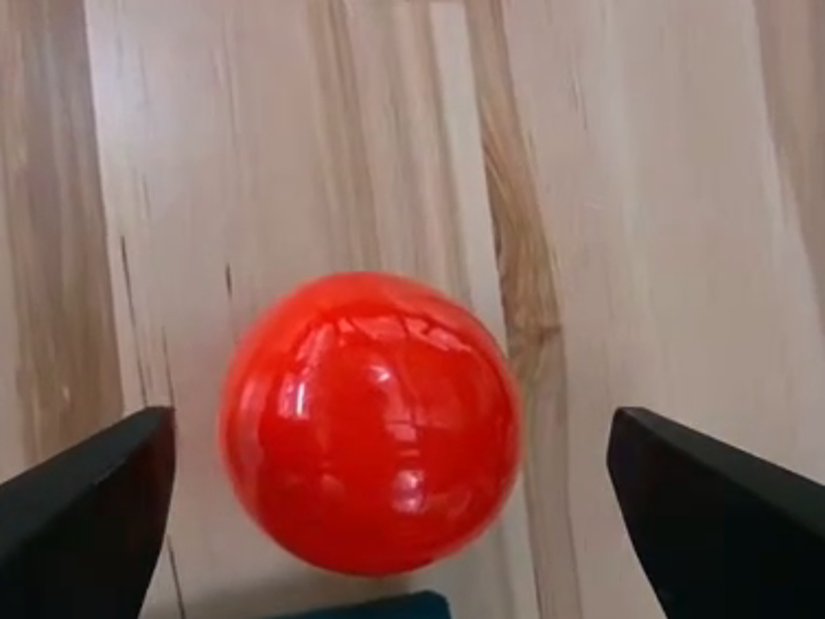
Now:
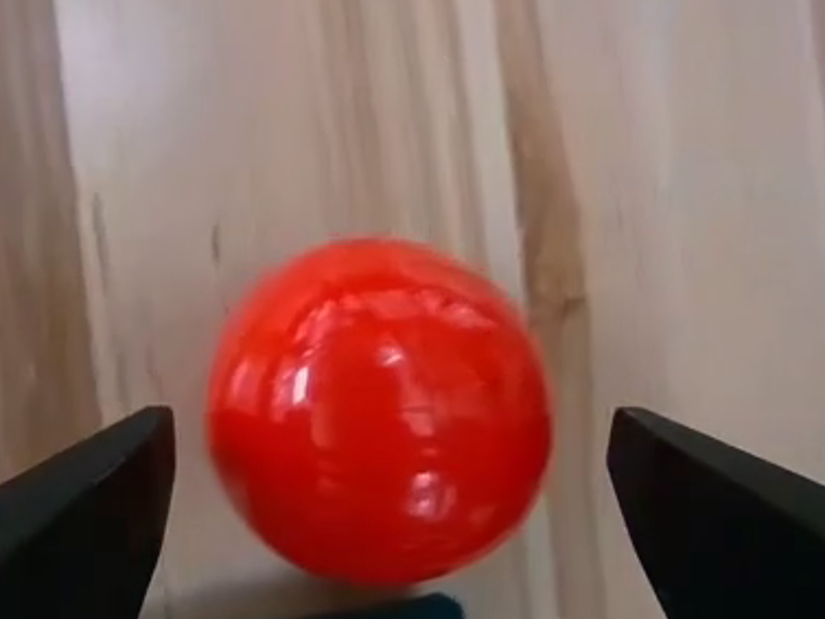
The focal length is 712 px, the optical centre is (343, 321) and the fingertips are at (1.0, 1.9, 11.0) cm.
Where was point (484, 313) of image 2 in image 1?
[462, 338]
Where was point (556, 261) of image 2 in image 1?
[532, 293]
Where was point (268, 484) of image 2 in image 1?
[274, 487]
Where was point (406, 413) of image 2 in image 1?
[393, 423]
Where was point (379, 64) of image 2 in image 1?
[371, 120]
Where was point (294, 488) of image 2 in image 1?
[296, 490]
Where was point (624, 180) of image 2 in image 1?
[593, 220]
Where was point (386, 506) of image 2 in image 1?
[376, 504]
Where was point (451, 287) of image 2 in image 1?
[433, 315]
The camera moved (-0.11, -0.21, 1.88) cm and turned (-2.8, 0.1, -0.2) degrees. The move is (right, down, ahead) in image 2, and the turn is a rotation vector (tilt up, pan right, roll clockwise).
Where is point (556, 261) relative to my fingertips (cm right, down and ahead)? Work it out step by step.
Match in image 1: (532, 293)
Lens distortion: small
Corrected for the turn = (532, 293) rotated by (2.8, -0.1, 0.2) degrees = (531, 259)
Disparity in x = 531 - 556 = -25 px
Pixels from centre = 531 - 343 = 188 px
Depth = (focal length * move right - pixels from centre * move ahead) / disparity = (712 * (-0.11) - 188 * 1.88) / (-25) = (-78.32 - 353.44) / (-25) = -431.76 / (-25) = 17.3 cm
Right of the camera = (x - centre x) * depth / focal length = (556 - 343) * 17.3 / 712 = 5.2 cm
Down from the camera = (y - centre y) * depth / focal length = (261 - 321) * 17.3 / 712 = -1.5 cm
Offset = (right, down, depth) - fingertips = (5.2, -1.5, 17.3) - (1.0, 1.9, 11.0) = (4.2, -3.4, 6.3) cm
Is that point where the fingertips would close? no
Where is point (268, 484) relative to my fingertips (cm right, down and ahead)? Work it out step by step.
Match in image 1: (274, 487)
Lens distortion: small
Corrected for the turn = (274, 487) rotated by (2.8, -0.1, 0.2) degrees = (273, 450)
Disparity in y = 450 - 484 = -34 px
Pixels from centre = 450 - 321 = 129 px
Depth = (focal length * move down - pixels from centre * move ahead) / disparity = (712 * (-0.21) - 129 * 1.88) / (-34) = (-149.52 - 242.52) / (-34) = -392.04 / (-34) = 11.5 cm
Right of the camera = (x - centre x) * depth / focal length = (268 - 343) * 11.5 / 712 = -1.2 cm
Down from the camera = (y - centre y) * depth / focal length = (484 - 321) * 11.5 / 712 = 2.6 cm
Offset = (right, down, depth) - fingertips = (-1.2, 2.6, 11.5) - (1.0, 1.9, 11.0) = (-2.2, 0.7, 0.5) cm
Is that point where the fingertips would close? maybe
